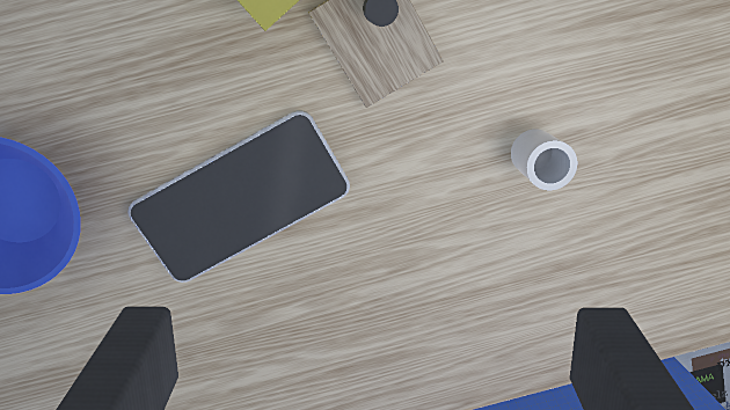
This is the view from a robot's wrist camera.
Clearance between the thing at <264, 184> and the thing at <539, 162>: 12.0 cm
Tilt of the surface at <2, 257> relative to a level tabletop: 56 degrees
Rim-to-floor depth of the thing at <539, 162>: 3.2 cm
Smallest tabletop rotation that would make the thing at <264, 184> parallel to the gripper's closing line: 28 degrees
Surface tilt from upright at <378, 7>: 90 degrees
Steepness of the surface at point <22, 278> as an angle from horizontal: 60 degrees
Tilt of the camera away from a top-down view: 21 degrees
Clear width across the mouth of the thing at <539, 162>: 2.5 cm
